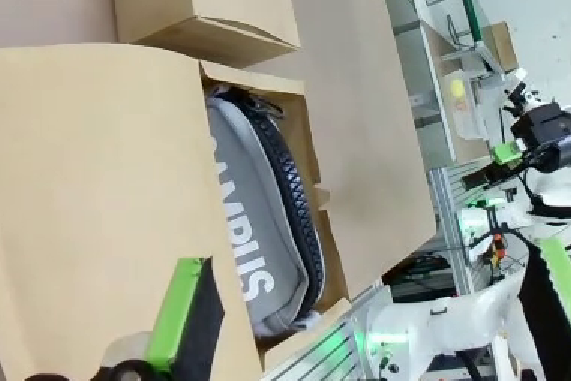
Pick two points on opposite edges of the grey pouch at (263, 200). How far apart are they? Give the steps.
True size ~ 20.9 cm
Opposite edges: (236, 90), (296, 328)
Size in the image = sqrt((296 - 236)**2 + (328 - 90)**2) = 245 px
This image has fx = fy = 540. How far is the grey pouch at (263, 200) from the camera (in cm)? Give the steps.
Distance from the camera = focal length * true size / size in the image = 540 * 20.9 / 245 = 46.1 cm
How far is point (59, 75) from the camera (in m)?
0.284
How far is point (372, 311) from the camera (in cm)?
106.6
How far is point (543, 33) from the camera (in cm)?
322.6
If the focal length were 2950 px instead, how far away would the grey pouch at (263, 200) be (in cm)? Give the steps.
Distance from the camera = focal length * true size / size in the image = 2950 * 20.9 / 245 = 251.7 cm
